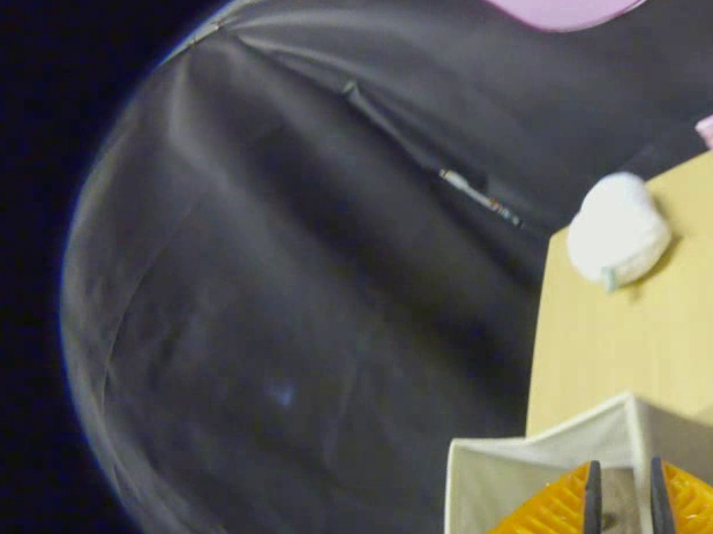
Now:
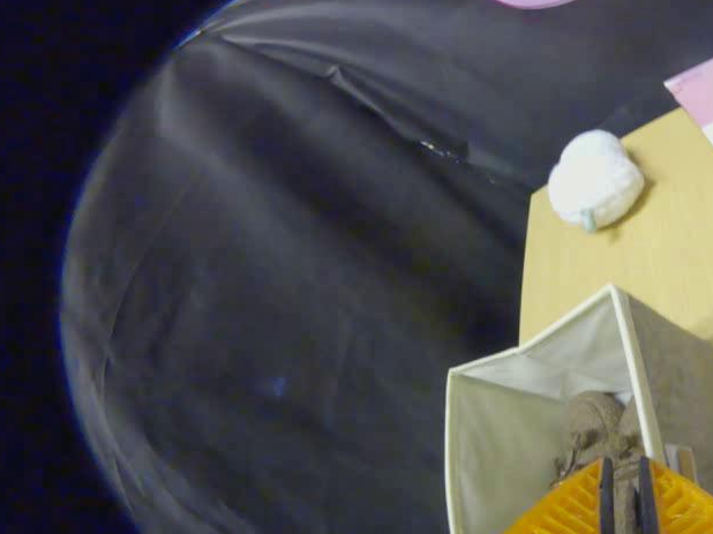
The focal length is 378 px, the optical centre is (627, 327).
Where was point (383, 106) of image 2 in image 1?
[401, 130]
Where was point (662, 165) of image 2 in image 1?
[690, 217]
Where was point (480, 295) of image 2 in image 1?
[492, 338]
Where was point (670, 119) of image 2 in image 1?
[701, 163]
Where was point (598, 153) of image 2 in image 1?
[623, 204]
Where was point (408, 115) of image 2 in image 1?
[427, 141]
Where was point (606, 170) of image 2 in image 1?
[631, 224]
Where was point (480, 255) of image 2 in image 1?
[494, 297]
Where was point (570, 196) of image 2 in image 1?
[591, 253]
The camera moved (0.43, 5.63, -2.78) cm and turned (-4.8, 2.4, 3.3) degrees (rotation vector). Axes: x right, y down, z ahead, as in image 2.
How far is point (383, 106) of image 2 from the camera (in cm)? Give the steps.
Match in image 1: (401, 130)
Lens distortion: too large to triangulate
Depth by eye ≈ 55.5 cm
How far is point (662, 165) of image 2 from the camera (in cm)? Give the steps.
Match in image 1: (690, 217)
Lens distortion: too large to triangulate
Depth by eye ≈ 55.0 cm
